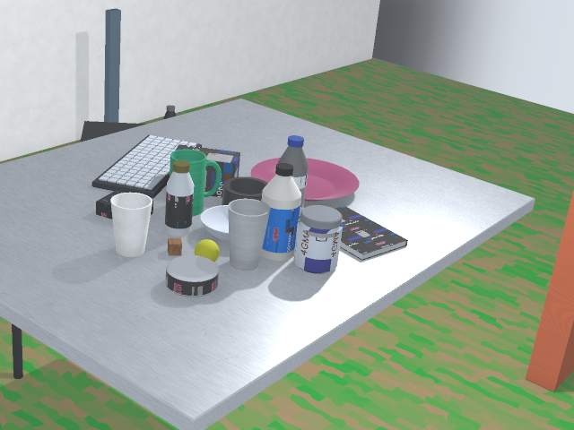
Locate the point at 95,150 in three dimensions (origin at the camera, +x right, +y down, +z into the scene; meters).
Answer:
(-0.420, -0.143, 1.931)

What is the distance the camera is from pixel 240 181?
68.58 inches

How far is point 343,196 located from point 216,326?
53.5 centimetres

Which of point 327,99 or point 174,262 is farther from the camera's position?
point 327,99

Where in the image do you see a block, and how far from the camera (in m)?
[174,246], 1.515 m

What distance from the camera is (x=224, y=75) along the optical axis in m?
5.28

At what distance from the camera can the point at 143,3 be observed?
4555 mm

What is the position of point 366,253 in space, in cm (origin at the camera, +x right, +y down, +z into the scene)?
(14.2, 6.8, 157.6)

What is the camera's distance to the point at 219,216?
1.64m

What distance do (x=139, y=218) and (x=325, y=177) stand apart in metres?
0.55

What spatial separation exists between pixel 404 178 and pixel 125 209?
2.408 feet

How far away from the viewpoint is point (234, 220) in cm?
145.8

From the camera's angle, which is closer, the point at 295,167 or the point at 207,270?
the point at 207,270

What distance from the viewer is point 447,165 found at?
4.70 m

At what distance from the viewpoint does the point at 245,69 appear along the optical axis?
17.799ft

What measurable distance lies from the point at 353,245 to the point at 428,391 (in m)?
1.35

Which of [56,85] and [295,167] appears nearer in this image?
[295,167]

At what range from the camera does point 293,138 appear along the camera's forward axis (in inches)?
64.44
